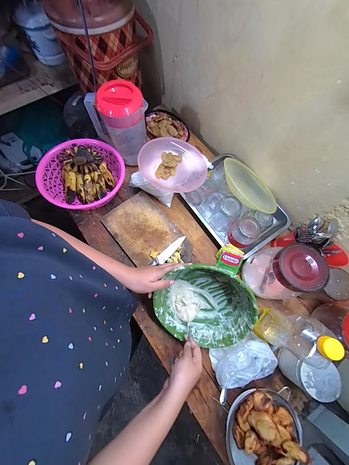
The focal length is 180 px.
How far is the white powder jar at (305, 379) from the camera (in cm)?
43.0
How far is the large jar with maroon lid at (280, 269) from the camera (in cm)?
45.0
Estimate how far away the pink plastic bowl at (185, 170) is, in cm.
58.4
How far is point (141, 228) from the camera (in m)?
0.570
